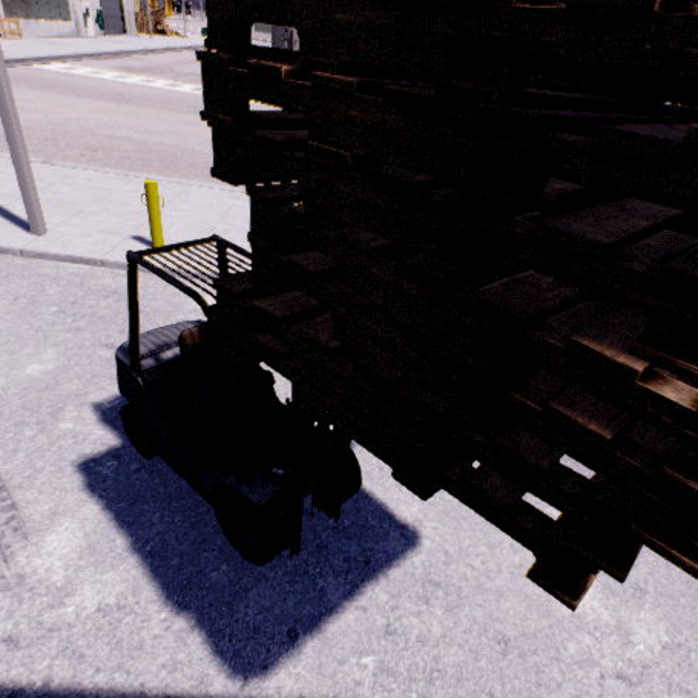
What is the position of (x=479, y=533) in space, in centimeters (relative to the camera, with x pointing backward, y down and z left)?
(-476, 187, -133)

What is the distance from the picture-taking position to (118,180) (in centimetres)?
1269

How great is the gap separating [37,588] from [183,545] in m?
1.09

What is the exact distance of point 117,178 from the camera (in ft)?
41.9

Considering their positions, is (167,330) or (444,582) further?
(167,330)

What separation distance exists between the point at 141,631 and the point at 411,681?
2089 millimetres

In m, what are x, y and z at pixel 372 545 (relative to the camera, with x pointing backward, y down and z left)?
(-4.53, 1.88, -0.23)

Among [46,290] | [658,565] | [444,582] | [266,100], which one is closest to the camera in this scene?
[266,100]

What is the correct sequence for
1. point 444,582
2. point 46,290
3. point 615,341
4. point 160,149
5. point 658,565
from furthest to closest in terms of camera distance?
point 160,149
point 46,290
point 658,565
point 444,582
point 615,341

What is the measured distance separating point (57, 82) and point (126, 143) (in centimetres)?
1212

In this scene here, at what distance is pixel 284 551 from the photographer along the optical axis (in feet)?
14.4

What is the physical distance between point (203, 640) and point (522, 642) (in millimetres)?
2571

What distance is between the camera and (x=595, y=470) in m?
1.20

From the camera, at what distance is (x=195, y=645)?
364cm

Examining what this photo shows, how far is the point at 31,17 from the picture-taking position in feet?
129

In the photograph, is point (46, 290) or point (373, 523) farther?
point (46, 290)

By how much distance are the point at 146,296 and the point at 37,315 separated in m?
1.49

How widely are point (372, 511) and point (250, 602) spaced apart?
4.77ft

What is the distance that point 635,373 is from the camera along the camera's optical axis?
41.9 inches

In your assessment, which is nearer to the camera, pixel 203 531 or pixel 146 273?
pixel 203 531

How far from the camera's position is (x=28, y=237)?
364 inches

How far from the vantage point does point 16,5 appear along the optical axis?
124ft

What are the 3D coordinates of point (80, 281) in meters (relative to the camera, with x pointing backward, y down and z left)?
(-8.36, -1.05, 4.30)
